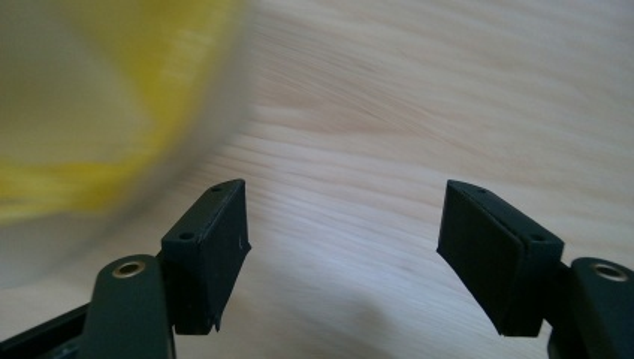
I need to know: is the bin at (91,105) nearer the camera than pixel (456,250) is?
no
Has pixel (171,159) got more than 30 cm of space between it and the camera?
no
